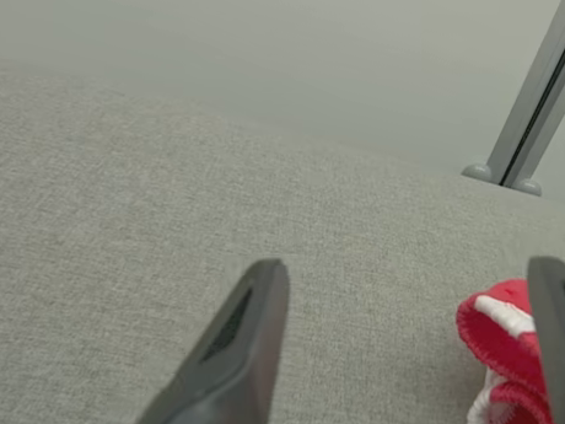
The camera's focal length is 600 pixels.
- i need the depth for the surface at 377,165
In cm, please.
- About 41.4 cm
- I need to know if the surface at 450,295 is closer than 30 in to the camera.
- Yes
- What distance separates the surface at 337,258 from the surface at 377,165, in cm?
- About 14.1 cm
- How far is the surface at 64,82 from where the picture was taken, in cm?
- About 41.6 cm
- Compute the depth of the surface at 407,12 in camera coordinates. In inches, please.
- About 26.1 in
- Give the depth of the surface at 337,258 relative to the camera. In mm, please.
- About 290 mm
